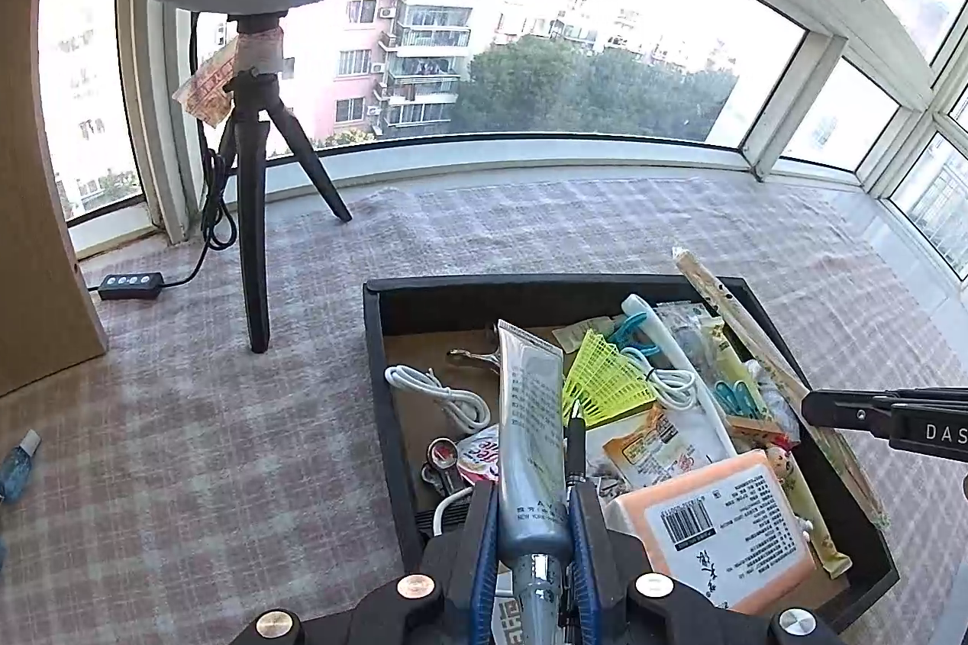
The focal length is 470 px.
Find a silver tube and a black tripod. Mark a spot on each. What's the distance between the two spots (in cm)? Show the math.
Silver tube: at (530, 435), depth ≈ 12.6 cm
Black tripod: at (254, 220), depth ≈ 25.2 cm
Offset across the image ≈ 21.4 cm
Depth offset = 25.2 - 12.6 = 12.6 cm
Total distance = sqrt(offset across the image^2 + depth offset^2) = sqrt(21.4^2 + 12.6^2) = 24.8 cm
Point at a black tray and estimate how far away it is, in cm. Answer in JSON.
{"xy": [375, 335], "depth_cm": 27.3}
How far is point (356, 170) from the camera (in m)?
0.41
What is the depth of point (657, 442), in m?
0.29
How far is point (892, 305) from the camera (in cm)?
65.6
